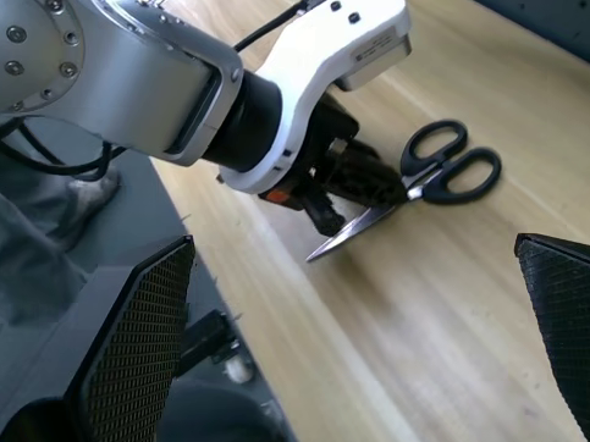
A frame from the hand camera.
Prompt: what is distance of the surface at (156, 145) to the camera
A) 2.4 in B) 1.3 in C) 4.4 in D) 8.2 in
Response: D

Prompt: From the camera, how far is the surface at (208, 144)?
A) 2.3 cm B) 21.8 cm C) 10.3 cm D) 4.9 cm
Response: B

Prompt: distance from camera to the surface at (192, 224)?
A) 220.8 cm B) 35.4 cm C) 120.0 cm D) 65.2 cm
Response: B

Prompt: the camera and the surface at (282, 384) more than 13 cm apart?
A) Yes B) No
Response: A

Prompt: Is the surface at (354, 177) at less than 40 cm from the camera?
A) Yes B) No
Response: A

